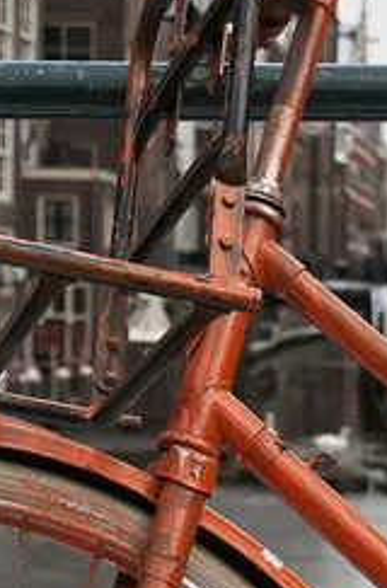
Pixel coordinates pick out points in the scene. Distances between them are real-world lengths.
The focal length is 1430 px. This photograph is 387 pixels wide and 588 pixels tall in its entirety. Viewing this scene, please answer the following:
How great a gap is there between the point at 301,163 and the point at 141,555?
55.7 metres

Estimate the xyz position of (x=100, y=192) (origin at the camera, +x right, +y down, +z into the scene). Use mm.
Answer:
(-1783, -1937, 27603)

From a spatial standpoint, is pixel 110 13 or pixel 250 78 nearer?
pixel 250 78

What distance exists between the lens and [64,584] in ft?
69.1

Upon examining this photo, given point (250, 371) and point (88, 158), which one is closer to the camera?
point (88, 158)

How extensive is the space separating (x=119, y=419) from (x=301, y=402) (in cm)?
3608

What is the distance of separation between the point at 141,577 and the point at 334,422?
34.1 meters

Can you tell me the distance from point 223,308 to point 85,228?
26.7 meters

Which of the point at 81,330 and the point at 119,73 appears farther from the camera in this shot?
the point at 81,330

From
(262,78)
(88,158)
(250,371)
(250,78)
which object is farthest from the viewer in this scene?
(250,371)

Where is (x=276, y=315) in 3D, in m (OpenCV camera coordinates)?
(2.39, 0.63, 41.19)

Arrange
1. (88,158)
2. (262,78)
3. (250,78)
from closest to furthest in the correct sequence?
(250,78), (262,78), (88,158)

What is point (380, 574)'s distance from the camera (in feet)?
3.51

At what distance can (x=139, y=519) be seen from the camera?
3.35 feet

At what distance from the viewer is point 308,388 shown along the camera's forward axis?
3960 cm

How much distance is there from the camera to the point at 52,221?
27.5 metres

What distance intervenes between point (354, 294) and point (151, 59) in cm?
4155

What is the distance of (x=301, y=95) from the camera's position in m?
1.13

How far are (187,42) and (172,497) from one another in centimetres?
37

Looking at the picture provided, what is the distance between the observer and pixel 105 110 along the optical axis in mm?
1457

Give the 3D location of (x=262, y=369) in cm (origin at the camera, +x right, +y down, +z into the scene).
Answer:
(193, 211, 4022)

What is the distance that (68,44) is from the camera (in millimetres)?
28525

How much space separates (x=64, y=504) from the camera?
3.29 ft
